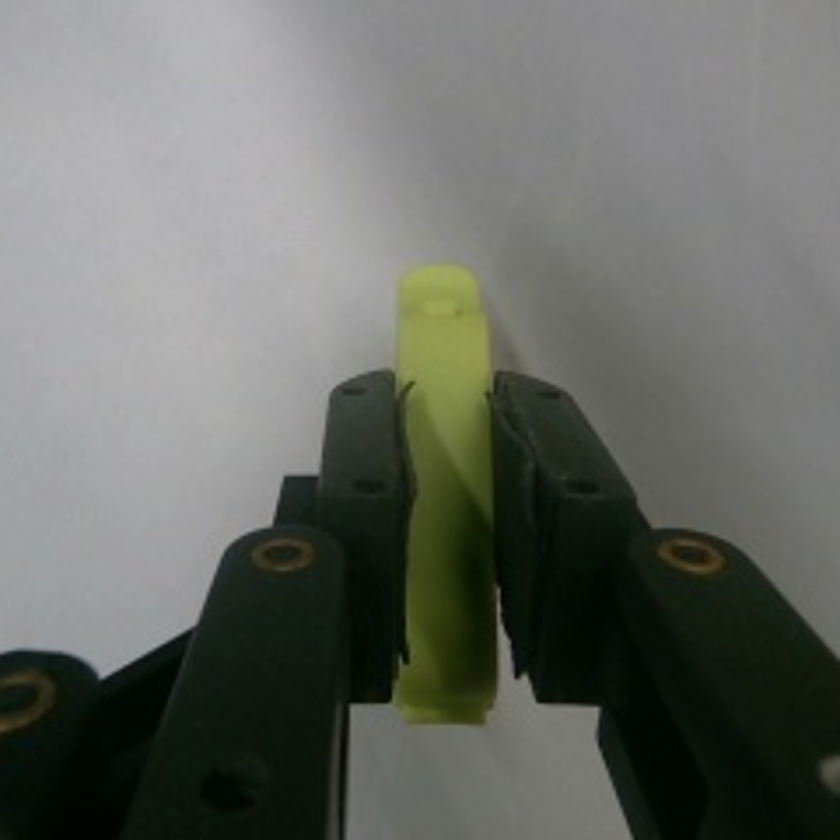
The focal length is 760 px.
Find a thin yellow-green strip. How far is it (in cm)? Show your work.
Location: (446, 509)
Edge pixels: (444, 267), (444, 722)
Size in pixels = 722 - 267 = 455 px
Actual size ≈ 6.0 cm
Distance = focal length × actual size / size in pixels = 760 × 6.0 / 455 = 10.0 cm
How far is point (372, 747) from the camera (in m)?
0.122
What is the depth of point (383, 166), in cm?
15.2
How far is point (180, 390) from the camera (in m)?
0.140
